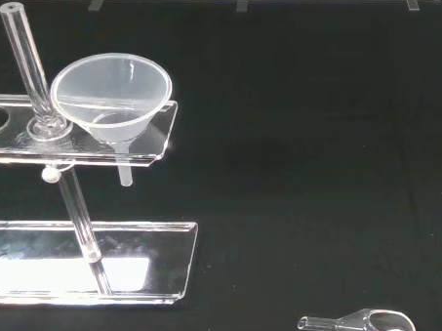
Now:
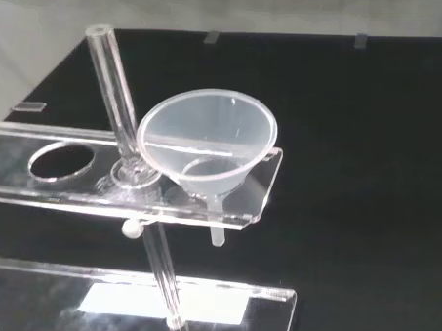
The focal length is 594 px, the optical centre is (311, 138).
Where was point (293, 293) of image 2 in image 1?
[194, 224]
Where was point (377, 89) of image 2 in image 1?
[258, 48]
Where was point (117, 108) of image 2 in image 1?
[30, 73]
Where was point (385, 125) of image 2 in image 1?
[267, 80]
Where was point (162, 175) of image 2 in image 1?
[73, 127]
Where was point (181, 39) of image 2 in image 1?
[67, 7]
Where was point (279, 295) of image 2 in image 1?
[183, 227]
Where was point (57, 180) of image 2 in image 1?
out of view
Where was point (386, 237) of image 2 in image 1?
[271, 173]
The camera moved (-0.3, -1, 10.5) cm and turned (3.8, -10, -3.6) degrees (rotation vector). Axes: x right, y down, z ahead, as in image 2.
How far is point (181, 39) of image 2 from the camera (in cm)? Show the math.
Match in image 1: (67, 7)
Lens distortion: small
Without the rotation = (67, 7) rotated by (-3.8, 10, 3.6) degrees = (190, 43)
Parallax in x = 190 - 181 = 9 px, too small to triangulate
Depth by eye ≈ 97.9 cm
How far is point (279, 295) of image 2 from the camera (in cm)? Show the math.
Match in image 1: (183, 227)
Lens distortion: small
Without the rotation = (183, 227) rotated by (-3.8, 10, 3.6) degrees = (281, 260)
Parallax in y = 260 - 295 = -35 px
Pixels from centre = 260 - 138 = 122 px
Depth = (focal length × move down - pixels from centre × move ahead) / parallax = (594 × (-1) - 122 × 10.5) / (-35) = (-594 - 1281) / (-35) = -1875 / (-35) = 53.6 cm
